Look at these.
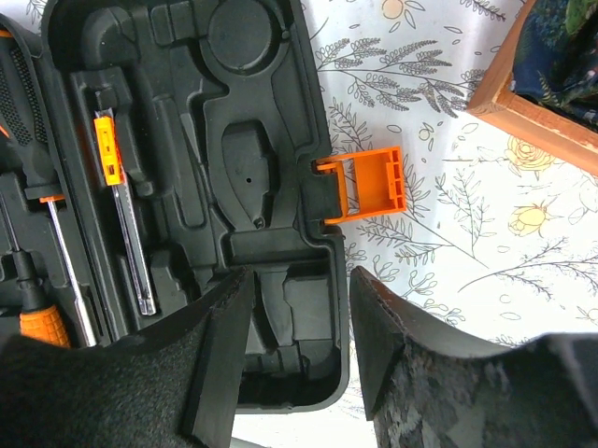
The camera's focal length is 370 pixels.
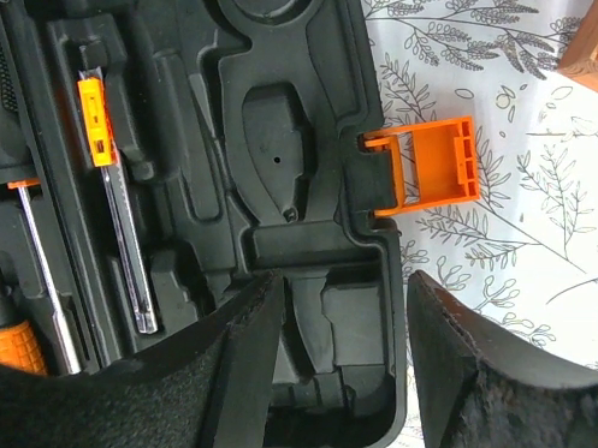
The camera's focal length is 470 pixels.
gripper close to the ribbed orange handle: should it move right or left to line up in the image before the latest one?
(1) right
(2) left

2

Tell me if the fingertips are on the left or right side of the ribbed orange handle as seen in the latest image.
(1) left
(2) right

2

